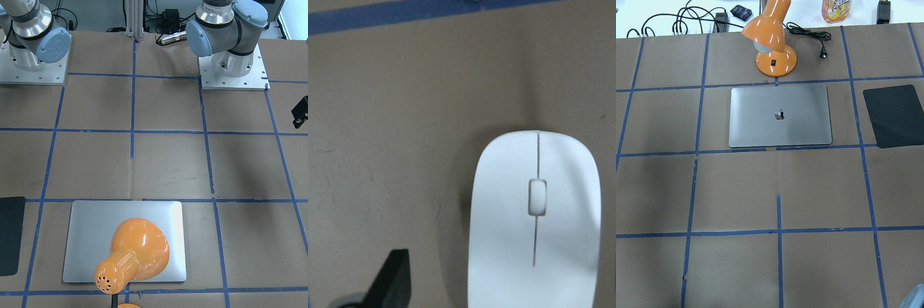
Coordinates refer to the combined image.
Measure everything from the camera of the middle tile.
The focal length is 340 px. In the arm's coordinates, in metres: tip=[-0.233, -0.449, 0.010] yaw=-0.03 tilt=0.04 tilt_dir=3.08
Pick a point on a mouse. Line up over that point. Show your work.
Mouse: at (535, 228)
Going straight down, the gripper lands at: (510, 254)
Error right in the image ≈ 0.011 m
Error up in the image ≈ 0.016 m
Image right, in the arm's axes = (cos(yaw), sin(yaw)) = (cos(-0.03), sin(-0.03)) = (1.000, -0.030)
Image up, in the arm's axes = (-sin(yaw), cos(yaw)) = (0.030, 1.000)
Move = error right × image right + error up × image up = 0.011 × (1.000, -0.030) + 0.016 × (0.030, 1.000) = (0.011, 0.016) m
Target = tip + move = (-0.233, -0.449) + (0.011, 0.016) = (-0.222, -0.433) m
Length of the move = √(0.011² + 0.016²) = 0.019 m
Already lined up (within 0.02 m)? 0.019 < 0.02, so yes
